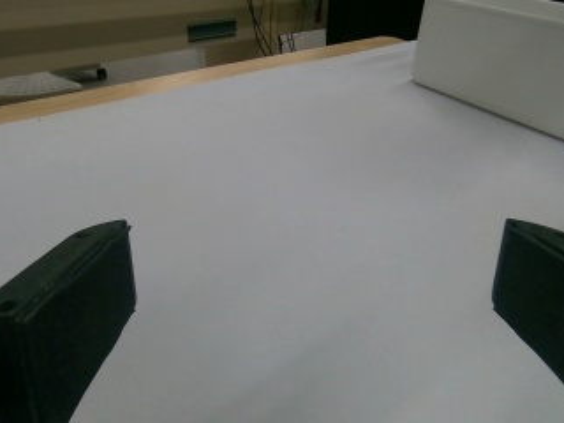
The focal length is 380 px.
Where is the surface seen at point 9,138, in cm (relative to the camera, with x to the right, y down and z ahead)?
(-22.9, -6.2, 31.4)

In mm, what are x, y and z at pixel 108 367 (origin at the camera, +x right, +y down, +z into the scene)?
(-77, 69, 166)

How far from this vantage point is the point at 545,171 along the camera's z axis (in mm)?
317

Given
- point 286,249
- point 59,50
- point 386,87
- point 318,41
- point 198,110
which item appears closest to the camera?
point 286,249

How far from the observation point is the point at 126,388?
0.160m

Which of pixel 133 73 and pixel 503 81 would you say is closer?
pixel 503 81

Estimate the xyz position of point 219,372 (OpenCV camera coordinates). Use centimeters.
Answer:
(-2.8, 7.1, 16.8)

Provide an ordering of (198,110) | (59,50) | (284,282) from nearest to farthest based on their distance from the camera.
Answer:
(284,282) < (198,110) < (59,50)

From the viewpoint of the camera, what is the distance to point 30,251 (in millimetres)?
218

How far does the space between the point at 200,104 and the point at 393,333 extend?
0.963 ft

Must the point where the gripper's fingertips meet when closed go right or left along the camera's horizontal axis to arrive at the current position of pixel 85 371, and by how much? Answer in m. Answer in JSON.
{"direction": "left", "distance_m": 0.045}

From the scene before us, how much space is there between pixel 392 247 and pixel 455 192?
0.087 m

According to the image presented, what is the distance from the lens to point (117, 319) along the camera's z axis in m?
0.082

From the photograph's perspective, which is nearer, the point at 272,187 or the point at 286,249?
the point at 286,249

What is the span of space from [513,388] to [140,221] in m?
0.219

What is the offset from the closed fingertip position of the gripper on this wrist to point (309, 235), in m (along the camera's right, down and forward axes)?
(0.010, 0.008, 0.129)

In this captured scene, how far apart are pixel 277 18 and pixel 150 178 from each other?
1.590 m

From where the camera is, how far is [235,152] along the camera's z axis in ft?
1.038

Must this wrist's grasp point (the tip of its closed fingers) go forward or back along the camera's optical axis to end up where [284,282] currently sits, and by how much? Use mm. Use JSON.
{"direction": "forward", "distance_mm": 97}

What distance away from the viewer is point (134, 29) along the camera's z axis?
1344mm

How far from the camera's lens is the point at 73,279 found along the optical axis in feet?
0.221

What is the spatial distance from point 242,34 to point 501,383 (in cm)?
167.8

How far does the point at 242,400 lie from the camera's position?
0.159 meters

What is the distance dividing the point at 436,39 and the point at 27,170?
0.412 m

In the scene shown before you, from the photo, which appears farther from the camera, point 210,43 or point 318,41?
point 318,41

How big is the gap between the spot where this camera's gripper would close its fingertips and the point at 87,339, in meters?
0.063

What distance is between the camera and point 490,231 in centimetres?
25.4
